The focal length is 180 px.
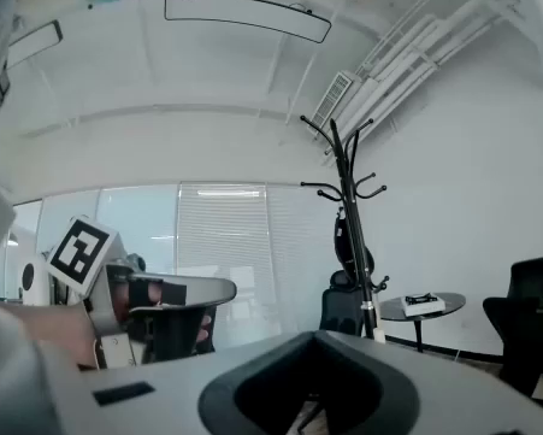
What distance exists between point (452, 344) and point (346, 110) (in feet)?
9.244

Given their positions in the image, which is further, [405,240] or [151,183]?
[151,183]

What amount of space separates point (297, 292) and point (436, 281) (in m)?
1.569

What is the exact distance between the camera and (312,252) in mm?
2267

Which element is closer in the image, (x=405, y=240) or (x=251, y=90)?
(x=405, y=240)

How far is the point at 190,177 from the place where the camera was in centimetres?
228.7

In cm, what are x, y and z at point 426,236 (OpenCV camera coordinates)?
(158.8, 16.3, 143.7)

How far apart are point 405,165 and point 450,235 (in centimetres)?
98.5

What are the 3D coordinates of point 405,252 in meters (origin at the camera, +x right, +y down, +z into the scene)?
(1.529, 0.380, 1.701)

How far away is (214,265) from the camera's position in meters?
2.006

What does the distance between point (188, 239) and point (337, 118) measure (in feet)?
7.482

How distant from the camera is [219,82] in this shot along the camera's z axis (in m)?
2.210

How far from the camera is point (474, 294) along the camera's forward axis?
84.3 cm

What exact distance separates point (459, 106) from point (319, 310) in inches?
106.95

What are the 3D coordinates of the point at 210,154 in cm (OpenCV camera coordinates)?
(-83.4, -83.8, 243.4)

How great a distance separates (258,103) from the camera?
247.6cm

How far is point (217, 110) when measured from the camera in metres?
2.616

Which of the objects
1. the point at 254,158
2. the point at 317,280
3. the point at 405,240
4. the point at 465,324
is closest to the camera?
the point at 465,324

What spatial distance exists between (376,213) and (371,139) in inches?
44.04

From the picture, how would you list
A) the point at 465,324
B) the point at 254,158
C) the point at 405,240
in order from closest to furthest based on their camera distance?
the point at 465,324, the point at 405,240, the point at 254,158

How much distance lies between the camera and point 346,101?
1.842 meters

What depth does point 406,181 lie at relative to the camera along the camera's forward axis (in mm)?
1741

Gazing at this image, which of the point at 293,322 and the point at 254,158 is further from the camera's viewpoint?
the point at 254,158
